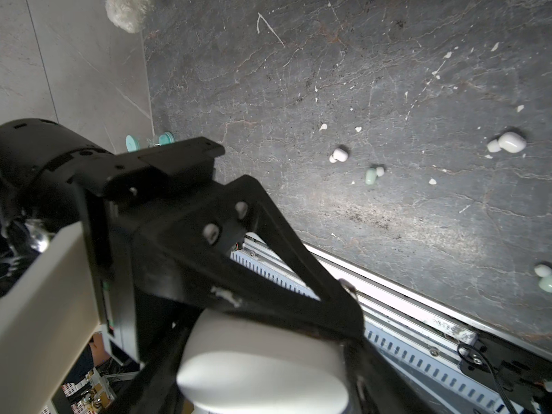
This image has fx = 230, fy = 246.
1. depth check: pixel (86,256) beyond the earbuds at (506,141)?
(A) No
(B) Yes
(A)
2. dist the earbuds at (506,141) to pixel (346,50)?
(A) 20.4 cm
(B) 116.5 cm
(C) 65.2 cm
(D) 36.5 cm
(A)
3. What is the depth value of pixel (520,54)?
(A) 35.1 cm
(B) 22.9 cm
(B)
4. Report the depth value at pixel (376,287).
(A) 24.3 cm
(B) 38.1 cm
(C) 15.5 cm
(B)
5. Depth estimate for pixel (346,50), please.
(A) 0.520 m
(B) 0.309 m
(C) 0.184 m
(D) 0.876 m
(B)
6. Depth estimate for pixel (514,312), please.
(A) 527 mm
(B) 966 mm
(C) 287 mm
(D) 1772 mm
(C)
